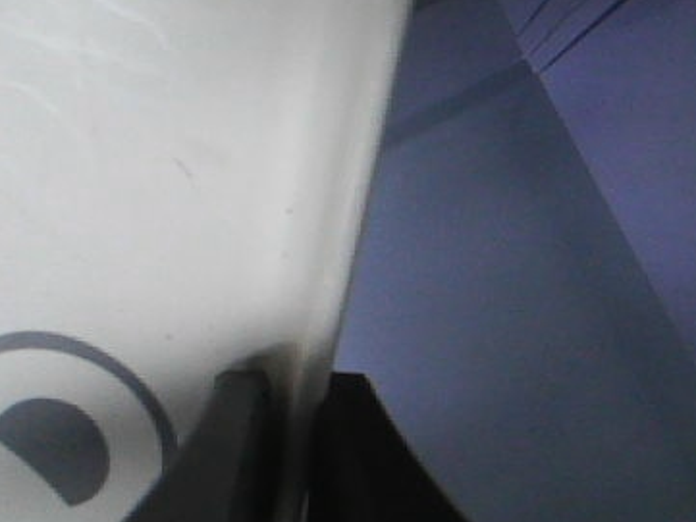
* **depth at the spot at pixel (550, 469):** 44 inches
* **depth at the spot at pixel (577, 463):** 44 inches
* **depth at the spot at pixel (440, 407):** 43 inches
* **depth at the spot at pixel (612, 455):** 44 inches
